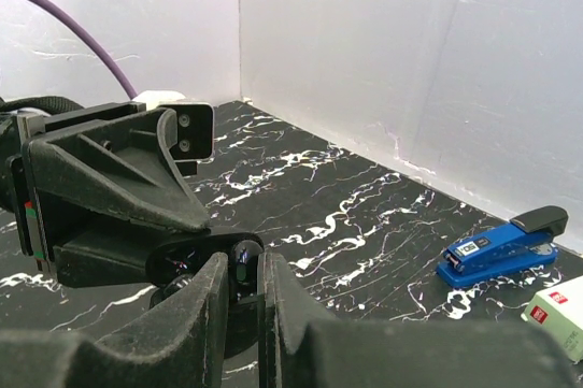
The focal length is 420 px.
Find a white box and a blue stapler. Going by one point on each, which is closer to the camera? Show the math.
White box: at (571, 310), depth: about 36.1 cm
Blue stapler: at (514, 246), depth: about 44.2 cm
Comparison: 36.1 < 44.2
Closer to the camera: white box
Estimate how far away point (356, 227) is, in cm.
51.6
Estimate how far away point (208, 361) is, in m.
0.084
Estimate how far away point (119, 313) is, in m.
0.394
